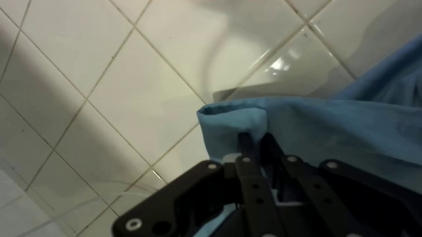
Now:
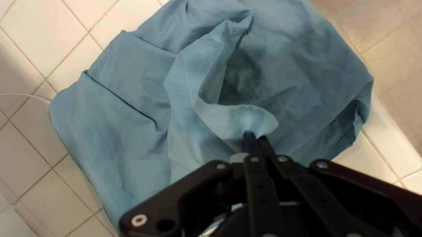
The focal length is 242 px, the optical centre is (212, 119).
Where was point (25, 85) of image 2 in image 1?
[126, 171]
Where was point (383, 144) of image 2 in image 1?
out of view
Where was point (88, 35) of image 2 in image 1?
hidden
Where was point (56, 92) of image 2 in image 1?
[165, 182]
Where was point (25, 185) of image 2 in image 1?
out of view
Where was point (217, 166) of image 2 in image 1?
on the gripper
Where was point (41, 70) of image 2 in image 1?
[145, 156]
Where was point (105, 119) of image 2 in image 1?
out of view
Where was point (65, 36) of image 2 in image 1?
[177, 115]
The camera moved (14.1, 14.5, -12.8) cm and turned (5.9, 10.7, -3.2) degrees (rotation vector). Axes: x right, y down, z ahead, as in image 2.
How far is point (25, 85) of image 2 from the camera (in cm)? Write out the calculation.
Same point in image 1: (126, 171)
Lens distortion: small
Without the rotation = (126, 171) rotated by (-5.9, -10.7, 3.2) degrees = (63, 197)
Shift in y = 197 - 85 = 112 px
Pixels from centre = 197 - 119 = 78 px
Depth = (focal length * move down - pixels from centre * move ahead) / shift = (242 * 14.5 - 78 * (-12.8)) / 112 = (3509 - (-998.4)) / 112 = 4507.4 / 112 = 40.2 cm
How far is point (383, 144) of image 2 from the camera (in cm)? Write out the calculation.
Same point in image 1: out of view, so can't triangulate
Estimated depth ≈ 33.6 cm
